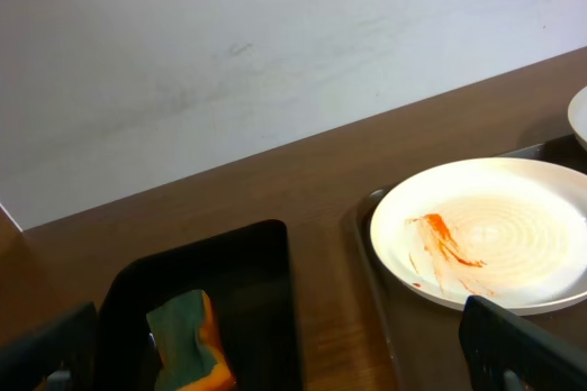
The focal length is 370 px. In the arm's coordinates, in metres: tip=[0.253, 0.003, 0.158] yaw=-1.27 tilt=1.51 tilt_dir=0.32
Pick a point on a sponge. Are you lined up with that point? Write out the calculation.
Sponge: at (187, 341)
Spot straight below the gripper: below the image
Offset right in the image ~ -0.126 m
Offset up in the image ~ 0.126 m
Image right, in the arm's axes = (cos(yaw), sin(yaw)) = (cos(-1.27), sin(-1.27)) = (0.296, -0.955)
Image up, in the arm's axes = (-sin(yaw), cos(yaw)) = (0.955, 0.296)
Move = offset right * image right + offset up * image up = -0.126 * (0.296, -0.955) + 0.126 * (0.955, 0.296) = (0.083, 0.158) m
Goal = tip + move = (0.253, 0.003) + (0.083, 0.158) = (0.336, 0.161) m
Distance to move = sqrt(0.083**2 + 0.158**2) = 0.178 m
Lined up (within 0.02 m)? 0.178 >= 0.02, so no
